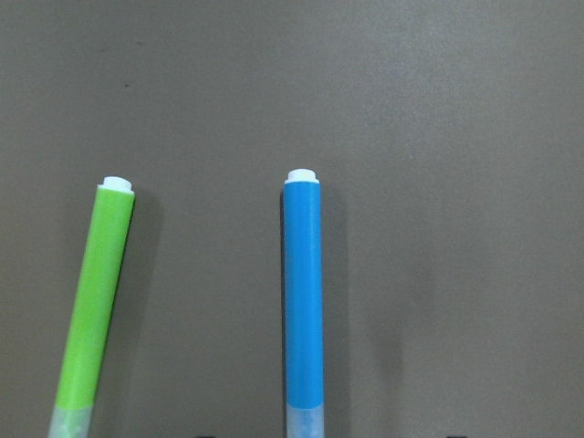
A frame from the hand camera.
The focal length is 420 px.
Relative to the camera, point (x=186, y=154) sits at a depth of 0.194 metres.
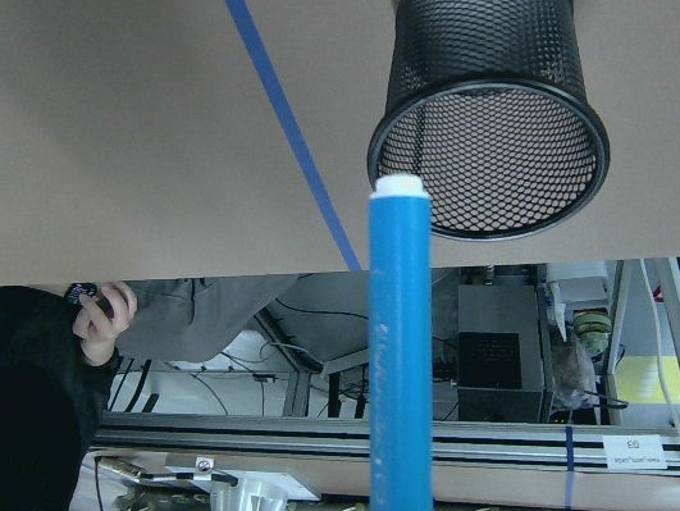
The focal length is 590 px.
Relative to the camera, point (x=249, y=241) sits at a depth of 0.452 metres.
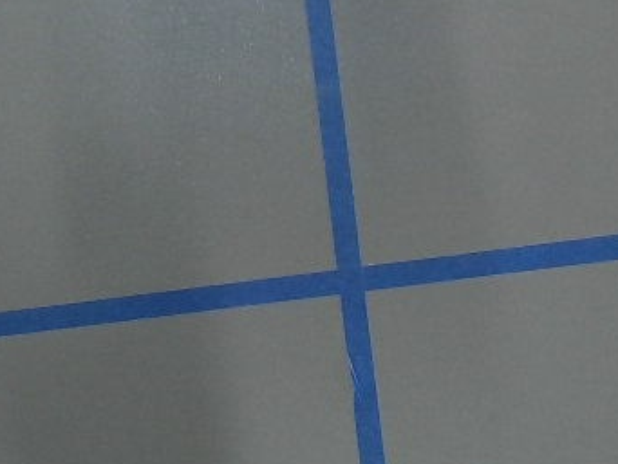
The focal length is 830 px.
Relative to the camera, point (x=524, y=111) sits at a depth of 0.348 metres.
